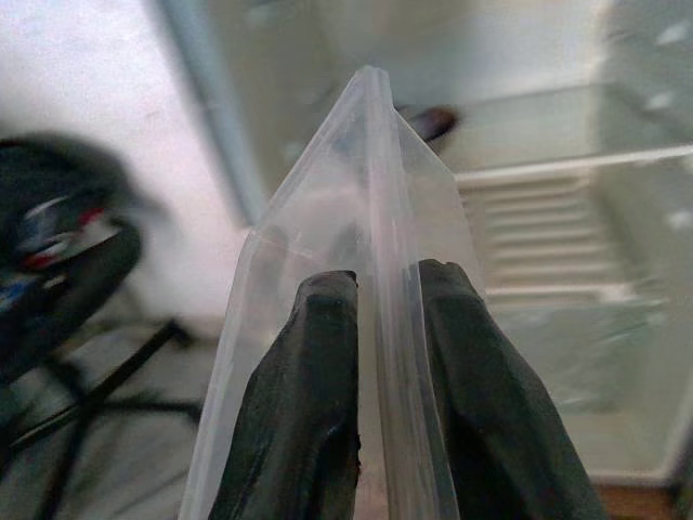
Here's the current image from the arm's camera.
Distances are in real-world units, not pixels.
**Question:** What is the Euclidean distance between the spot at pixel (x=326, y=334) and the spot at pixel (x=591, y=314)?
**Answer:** 493 millimetres

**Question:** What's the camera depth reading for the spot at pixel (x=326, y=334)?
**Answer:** 69 millimetres

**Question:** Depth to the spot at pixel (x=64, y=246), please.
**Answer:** 842 millimetres

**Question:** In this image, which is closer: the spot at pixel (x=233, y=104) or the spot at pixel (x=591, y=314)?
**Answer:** the spot at pixel (x=233, y=104)

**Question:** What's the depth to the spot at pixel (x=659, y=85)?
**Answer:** 435 millimetres

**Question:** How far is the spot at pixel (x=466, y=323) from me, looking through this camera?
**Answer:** 70 millimetres

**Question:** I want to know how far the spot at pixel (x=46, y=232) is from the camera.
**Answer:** 831 millimetres

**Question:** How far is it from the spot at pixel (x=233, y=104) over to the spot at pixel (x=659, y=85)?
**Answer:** 416 millimetres

